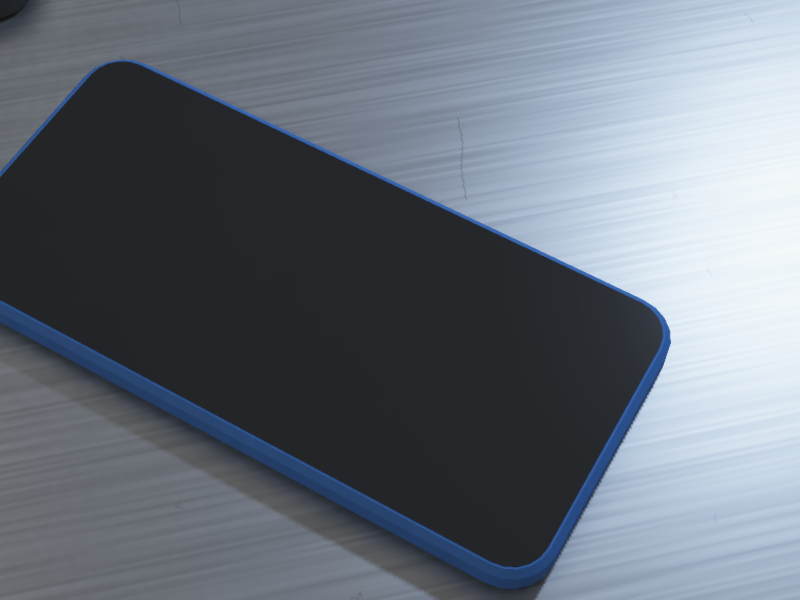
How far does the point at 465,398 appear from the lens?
0.33 m

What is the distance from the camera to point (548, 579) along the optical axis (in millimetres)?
314

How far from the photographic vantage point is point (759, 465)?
32.9 centimetres

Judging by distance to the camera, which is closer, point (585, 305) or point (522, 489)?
point (522, 489)

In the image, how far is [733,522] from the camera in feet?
1.06

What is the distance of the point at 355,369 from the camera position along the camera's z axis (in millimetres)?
330

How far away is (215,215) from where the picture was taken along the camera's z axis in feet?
1.15

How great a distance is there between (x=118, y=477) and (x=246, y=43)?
0.12 m

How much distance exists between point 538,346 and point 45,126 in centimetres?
12.6

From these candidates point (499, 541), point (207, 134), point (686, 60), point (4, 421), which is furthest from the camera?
point (686, 60)

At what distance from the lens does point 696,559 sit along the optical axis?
317 millimetres

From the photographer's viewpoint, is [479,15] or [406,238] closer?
[406,238]

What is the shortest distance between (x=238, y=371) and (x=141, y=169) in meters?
0.06

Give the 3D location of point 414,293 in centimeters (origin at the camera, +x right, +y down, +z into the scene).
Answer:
(0.3, -0.1, 34.0)

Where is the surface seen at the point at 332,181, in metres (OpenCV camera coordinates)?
(-0.015, -0.027, 0.356)

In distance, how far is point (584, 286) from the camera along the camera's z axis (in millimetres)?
342

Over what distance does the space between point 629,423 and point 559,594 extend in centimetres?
3.9
